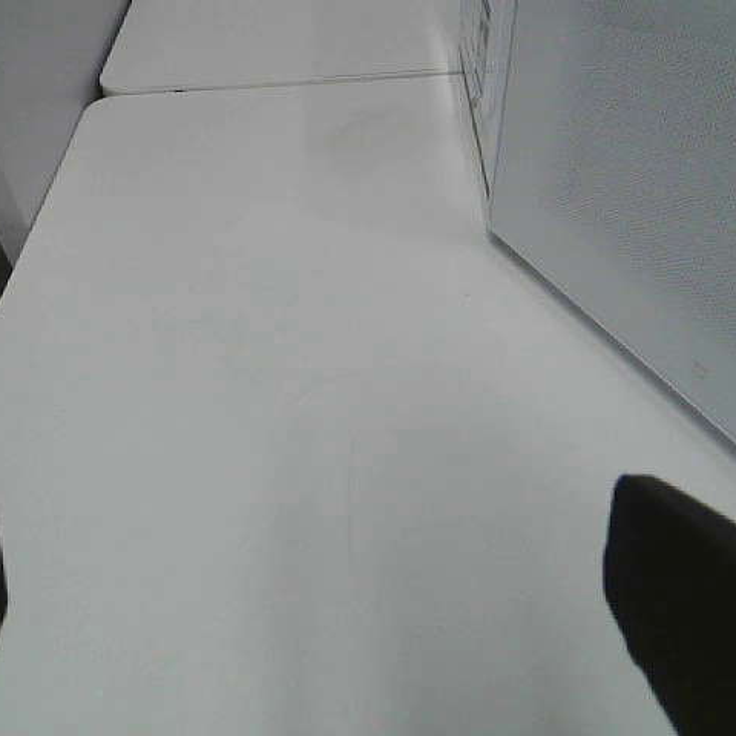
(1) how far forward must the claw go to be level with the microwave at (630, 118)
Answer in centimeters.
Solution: 28.3 cm
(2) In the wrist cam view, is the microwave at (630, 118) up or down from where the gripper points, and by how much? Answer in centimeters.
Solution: up: 3.9 cm
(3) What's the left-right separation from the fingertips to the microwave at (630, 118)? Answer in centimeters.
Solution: right: 16.8 cm
